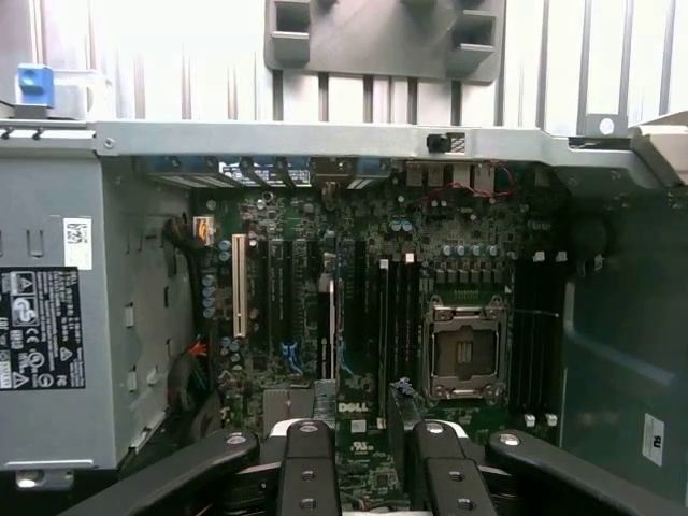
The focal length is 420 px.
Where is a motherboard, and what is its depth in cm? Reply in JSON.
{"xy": [416, 276], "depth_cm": 36.8}
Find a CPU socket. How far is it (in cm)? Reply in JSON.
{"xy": [464, 339], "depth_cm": 37.7}
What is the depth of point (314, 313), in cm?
37.2
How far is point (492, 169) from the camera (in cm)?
33.7
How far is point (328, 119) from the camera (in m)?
0.37
